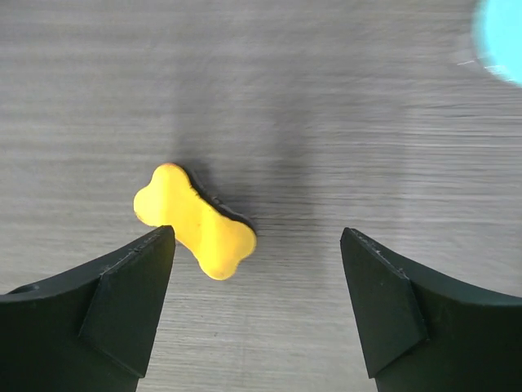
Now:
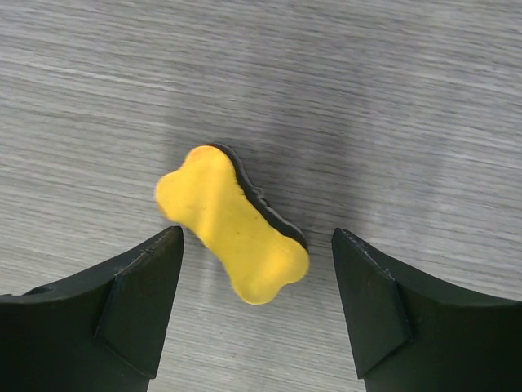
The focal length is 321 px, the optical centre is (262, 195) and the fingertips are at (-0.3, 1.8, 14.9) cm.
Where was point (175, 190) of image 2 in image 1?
[147, 200]
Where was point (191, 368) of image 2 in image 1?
[182, 353]
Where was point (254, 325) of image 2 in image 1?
[227, 304]
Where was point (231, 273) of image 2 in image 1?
[199, 258]
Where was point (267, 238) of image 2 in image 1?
[221, 225]
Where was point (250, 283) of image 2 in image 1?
[214, 263]
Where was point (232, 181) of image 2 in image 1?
[188, 186]
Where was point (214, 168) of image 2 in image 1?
[173, 179]
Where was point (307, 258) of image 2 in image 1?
[254, 235]
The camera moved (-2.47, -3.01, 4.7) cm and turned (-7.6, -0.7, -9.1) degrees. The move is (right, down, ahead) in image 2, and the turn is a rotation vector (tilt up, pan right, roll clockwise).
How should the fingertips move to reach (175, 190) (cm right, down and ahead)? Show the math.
Same point in image 1: (147, 200)
Lens distortion: small
With the camera's turn undone = (147, 200) rotated by (7.6, 0.7, 9.1) degrees = (154, 139)
Shift in y = 139 − 190 = -51 px
Pixels from centre = 139 − 195 = -56 px
Depth = (focal length × move down − pixels from centre × move ahead) / shift = (321 × (-3.01) − (-56) × 4.7) / (-51) = (-966.21 − (-263.2)) / (-51) = -703.01 / (-51) = 13.8 cm
Right of the camera = (x − centre x) × depth / focal length = (175 − 262) × 13.8 / 321 = -3.7 cm
Down from the camera = (y − centre y) × depth / focal length = (190 − 195) × 13.8 / 321 = -0.2 cm
Offset = (right, down, depth) − fingertips = (-3.7, -0.2, 13.8) − (-0.3, 1.8, 14.9) = (-3.4, -2.0, -1.1) cm
Would closing now pinch that exact spot? no
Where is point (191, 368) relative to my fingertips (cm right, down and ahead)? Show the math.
Same point in image 1: (182, 353)
Lens distortion: small
With the camera's turn undone = (182, 353) rotated by (7.6, 0.7, 9.1) degrees = (171, 290)
Shift in y = 290 − 368 = -78 px
Pixels from centre = 290 − 195 = 95 px
Depth = (focal length × move down − pixels from centre × move ahead) / shift = (321 × (-3.01) − 95 × 4.7) / (-78) = (-966.21 − 446.5) / (-78) = -1412.71 / (-78) = 18.1 cm
Right of the camera ≈ -4.1 cm
Down from the camera ≈ 9.9 cm
Offset = (right, down, depth) − fingertips = (-4.1, 9.9, 18.1) − (-0.3, 1.8, 14.9) = (-3.8, 8.1, 3.2) cm
Would closing now pinch that exact spot? no
